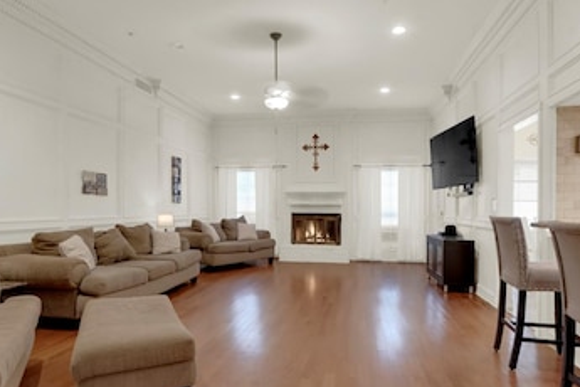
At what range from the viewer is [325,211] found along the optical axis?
862 centimetres

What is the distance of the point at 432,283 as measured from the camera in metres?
6.01

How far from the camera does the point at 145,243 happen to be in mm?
5609

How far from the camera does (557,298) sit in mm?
2849

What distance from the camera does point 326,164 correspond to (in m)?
8.61

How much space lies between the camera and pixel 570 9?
3006mm

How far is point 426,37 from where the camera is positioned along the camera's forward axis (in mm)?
4860

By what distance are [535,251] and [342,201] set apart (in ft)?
16.8

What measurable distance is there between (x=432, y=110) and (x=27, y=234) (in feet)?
23.1

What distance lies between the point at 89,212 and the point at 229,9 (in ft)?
9.89

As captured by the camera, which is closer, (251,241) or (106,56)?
(106,56)

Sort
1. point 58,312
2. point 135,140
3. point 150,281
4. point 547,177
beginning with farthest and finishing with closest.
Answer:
point 135,140 > point 150,281 > point 58,312 > point 547,177

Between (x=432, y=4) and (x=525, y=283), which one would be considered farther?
(x=432, y=4)

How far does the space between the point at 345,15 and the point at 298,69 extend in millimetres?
1793

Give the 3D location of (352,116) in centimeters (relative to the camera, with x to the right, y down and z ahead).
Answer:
(131, -158, 851)

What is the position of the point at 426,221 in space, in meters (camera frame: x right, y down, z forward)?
(2.80, 0.58, 8.23)

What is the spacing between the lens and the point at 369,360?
290cm

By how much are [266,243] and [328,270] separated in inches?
54.2

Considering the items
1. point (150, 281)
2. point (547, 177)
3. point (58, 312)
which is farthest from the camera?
point (150, 281)

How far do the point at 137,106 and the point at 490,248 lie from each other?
5341mm

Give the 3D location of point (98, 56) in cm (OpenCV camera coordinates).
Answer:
(-245, -175, 532)

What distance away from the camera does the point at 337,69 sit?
602 cm

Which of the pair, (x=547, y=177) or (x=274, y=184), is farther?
(x=274, y=184)
